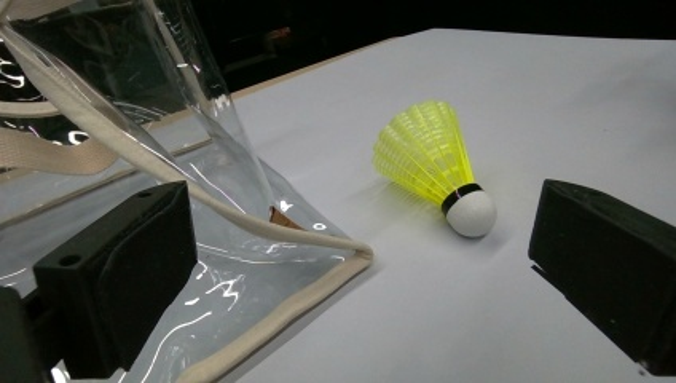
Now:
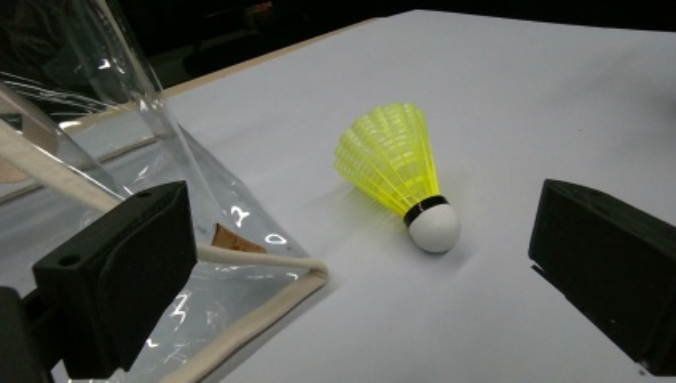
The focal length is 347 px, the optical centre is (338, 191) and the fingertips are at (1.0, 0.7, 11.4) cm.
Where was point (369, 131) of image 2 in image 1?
[406, 126]
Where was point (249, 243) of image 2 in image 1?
[299, 227]
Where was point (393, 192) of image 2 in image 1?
[430, 182]
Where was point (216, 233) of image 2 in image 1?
[272, 215]
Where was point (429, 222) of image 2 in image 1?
[467, 206]
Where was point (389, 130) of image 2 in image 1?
[426, 125]
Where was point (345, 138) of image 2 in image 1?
[383, 134]
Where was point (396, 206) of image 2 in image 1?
[433, 195]
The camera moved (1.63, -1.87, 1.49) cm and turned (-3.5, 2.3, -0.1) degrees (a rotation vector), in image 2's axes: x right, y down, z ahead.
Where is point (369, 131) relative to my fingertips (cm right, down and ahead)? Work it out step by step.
In image 1: (406, 126)
Lens distortion: small
Without the rotation = (406, 126) rotated by (3.5, -2.3, 0.1) degrees = (393, 104)
Disparity in y = 104 − 131 = -27 px
Pixels from centre = 104 − 191 = -87 px
Depth = (focal length × move down − pixels from centre × move ahead) ÷ disparity = (347 × (-1.87) − (-87) × 1.49) ÷ (-27) = (-648.89 − (-129.63)) ÷ (-27) = -519.26 ÷ (-27) = 19.2 cm
Right of the camera = (x − centre x) × depth ÷ focal length = (369 − 338) × 19.2 ÷ 347 = 1.7 cm
Down from the camera = (y − centre y) × depth ÷ focal length = (131 − 191) × 19.2 ÷ 347 = -3.3 cm
Offset = (right, down, depth) − fingertips = (1.7, -3.3, 19.2) − (1.0, 0.7, 11.4) = (0.7, -4.0, 7.8) cm
Between the fingers? no
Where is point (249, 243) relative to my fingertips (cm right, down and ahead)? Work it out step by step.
In image 1: (299, 227)
Lens distortion: small
Without the rotation = (299, 227) rotated by (3.5, -2.3, 0.1) degrees = (285, 206)
Disparity in y = 206 − 243 = -37 px
Pixels from centre = 206 − 191 = 15 px
Depth = (focal length × move down − pixels from centre × move ahead) ÷ disparity = (347 × (-1.87) − 15 × 1.49) ÷ (-37) = (-648.89 − 22.35) ÷ (-37) = -671.24 ÷ (-37) = 18.1 cm
Right of the camera = (x − centre x) × depth ÷ focal length = (249 − 338) × 18.1 ÷ 347 = -4.6 cm
Down from the camera = (y − centre y) × depth ÷ focal length = (243 − 191) × 18.1 ÷ 347 = 2.7 cm
Offset = (right, down, depth) − fingertips = (-4.6, 2.7, 18.1) − (1.0, 0.7, 11.4) = (-5.6, 2.0, 6.7) cm
Between the fingers? no
